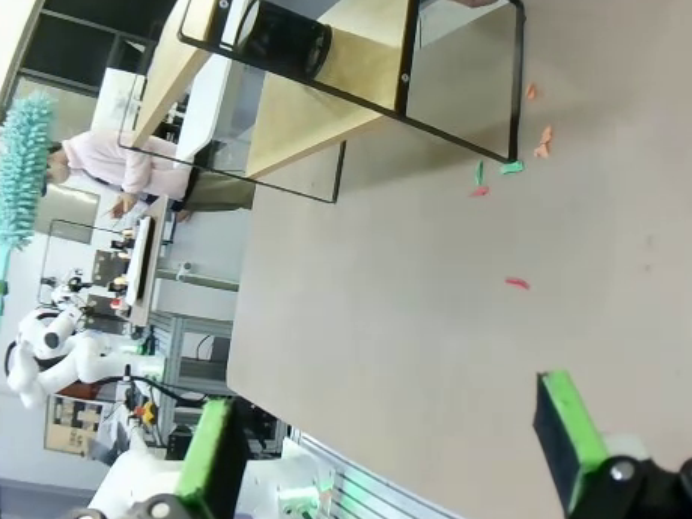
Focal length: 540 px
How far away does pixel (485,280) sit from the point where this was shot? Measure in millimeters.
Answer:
560
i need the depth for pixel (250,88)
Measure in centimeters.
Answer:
227.8
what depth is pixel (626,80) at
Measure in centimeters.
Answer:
43.3
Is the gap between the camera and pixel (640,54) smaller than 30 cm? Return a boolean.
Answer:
False
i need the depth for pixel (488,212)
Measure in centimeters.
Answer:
57.4
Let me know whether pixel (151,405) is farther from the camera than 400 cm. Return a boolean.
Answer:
False
